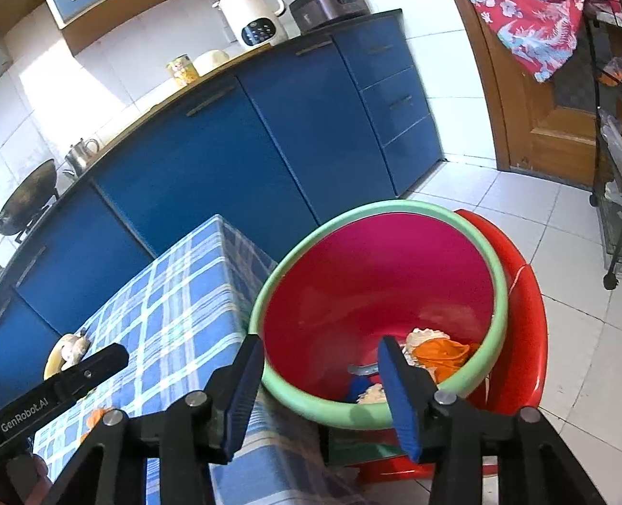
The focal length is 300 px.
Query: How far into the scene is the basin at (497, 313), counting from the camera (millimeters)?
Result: approx. 190 mm
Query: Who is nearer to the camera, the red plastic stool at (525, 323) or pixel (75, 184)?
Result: the red plastic stool at (525, 323)
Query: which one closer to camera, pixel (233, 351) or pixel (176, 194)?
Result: pixel (233, 351)
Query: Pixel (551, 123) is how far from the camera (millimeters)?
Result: approx. 739 mm
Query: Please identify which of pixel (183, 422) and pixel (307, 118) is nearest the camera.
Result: pixel (183, 422)
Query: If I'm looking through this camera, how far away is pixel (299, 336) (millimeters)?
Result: approx. 344 mm
